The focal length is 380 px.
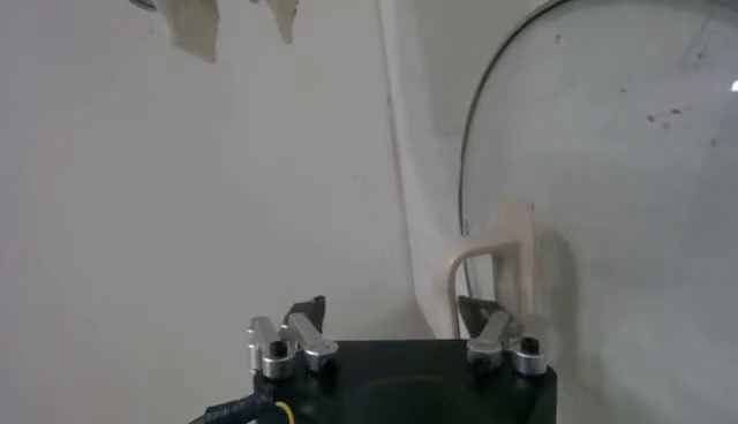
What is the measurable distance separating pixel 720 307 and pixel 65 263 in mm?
725

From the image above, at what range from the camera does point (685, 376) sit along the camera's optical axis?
0.136 meters

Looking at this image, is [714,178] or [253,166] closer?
[714,178]

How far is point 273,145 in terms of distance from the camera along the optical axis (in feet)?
1.865

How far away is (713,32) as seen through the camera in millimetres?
109

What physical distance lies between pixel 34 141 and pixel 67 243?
15.0cm

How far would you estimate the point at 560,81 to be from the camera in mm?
177

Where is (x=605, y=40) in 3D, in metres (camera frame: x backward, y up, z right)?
(-0.147, 0.068, 0.091)

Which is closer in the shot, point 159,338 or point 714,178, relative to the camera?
point 714,178

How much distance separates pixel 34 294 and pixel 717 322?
0.769 meters

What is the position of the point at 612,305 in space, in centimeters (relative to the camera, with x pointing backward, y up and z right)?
(-16.6, -4.0, 10.7)

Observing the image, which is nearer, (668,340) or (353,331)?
(668,340)

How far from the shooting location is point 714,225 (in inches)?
4.61

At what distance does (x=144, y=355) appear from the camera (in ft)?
2.002

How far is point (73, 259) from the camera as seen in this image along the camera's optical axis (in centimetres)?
56.3

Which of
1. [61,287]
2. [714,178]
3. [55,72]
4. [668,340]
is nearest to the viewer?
[714,178]

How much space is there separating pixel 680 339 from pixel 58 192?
0.699 m

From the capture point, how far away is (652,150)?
0.134m

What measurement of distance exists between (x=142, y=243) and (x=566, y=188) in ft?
1.944

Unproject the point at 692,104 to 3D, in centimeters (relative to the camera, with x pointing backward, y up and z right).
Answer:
(-11.7, 3.5, 10.0)

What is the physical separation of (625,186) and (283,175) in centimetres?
49.4

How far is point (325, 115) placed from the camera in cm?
57.0

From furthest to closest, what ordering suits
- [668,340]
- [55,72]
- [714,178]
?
1. [55,72]
2. [668,340]
3. [714,178]
